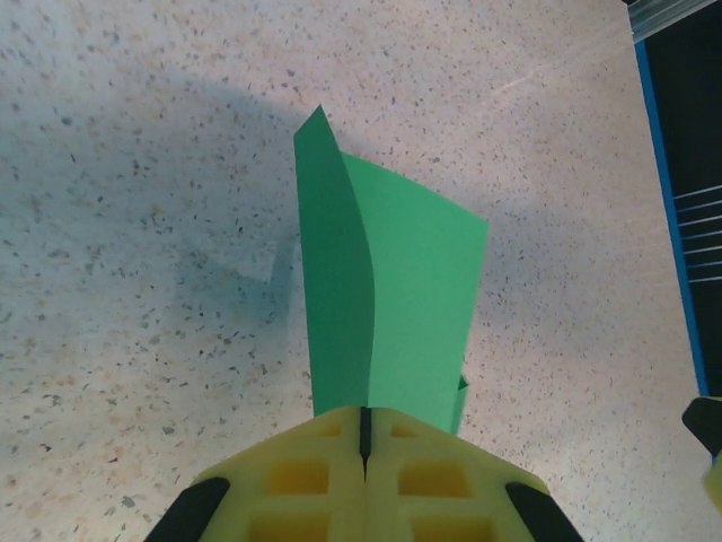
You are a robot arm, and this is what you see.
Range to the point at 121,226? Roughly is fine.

0.17 m.

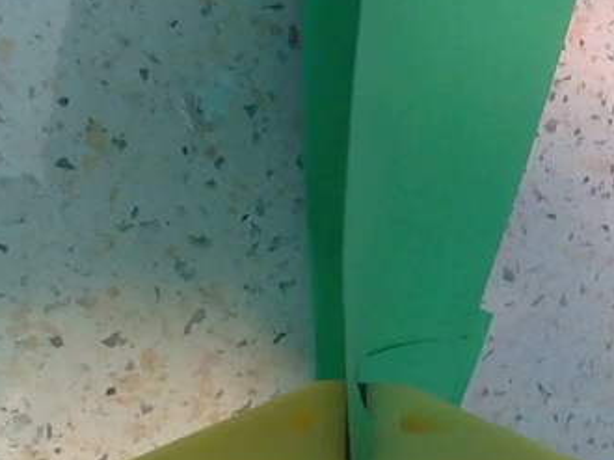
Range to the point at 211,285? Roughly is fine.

0.13 m.

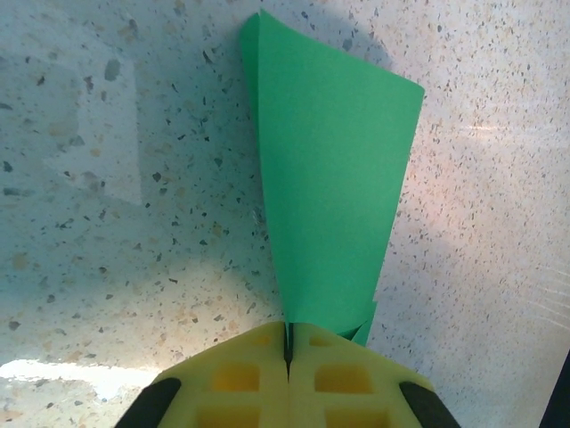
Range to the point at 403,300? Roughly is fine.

0.20 m.

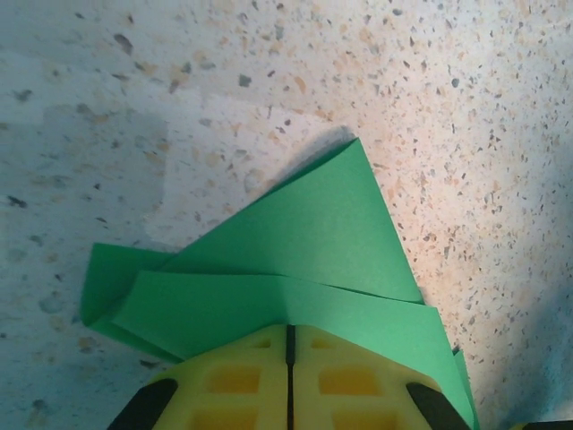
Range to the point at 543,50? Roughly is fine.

0.13 m.

